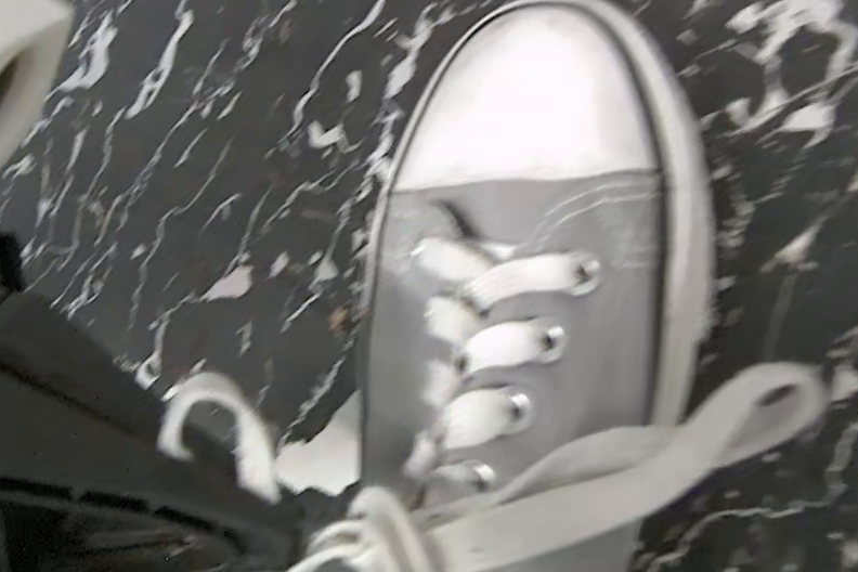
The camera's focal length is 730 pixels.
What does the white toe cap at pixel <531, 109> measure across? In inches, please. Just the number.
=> 2.2
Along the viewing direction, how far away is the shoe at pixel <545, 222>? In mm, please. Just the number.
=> 168
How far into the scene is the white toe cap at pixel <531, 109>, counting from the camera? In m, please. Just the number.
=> 0.181
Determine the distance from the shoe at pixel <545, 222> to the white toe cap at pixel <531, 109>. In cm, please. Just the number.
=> 3.0
